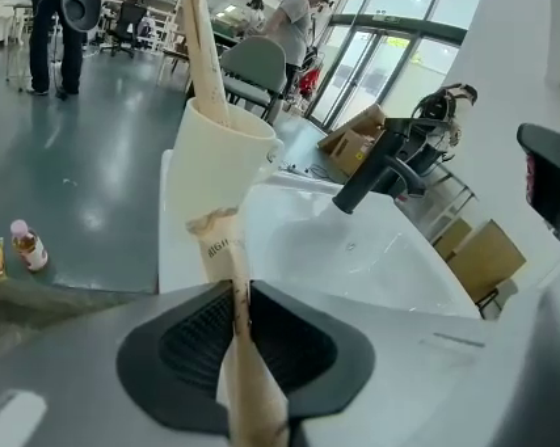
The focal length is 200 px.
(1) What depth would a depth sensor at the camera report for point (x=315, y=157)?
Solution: The camera is 8 feet from point (x=315, y=157).
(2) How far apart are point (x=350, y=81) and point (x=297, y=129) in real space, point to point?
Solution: About 6 feet, straight-line.
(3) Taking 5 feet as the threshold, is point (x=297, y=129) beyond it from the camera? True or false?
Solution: true
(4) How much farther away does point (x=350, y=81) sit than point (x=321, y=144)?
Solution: Point (x=350, y=81) is 2 feet farther back.
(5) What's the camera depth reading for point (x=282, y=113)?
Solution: I'd estimate 12 feet.
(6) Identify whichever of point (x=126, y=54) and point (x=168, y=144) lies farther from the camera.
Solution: It would be point (x=126, y=54).
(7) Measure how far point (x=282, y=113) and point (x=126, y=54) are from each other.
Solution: roughly 12 feet
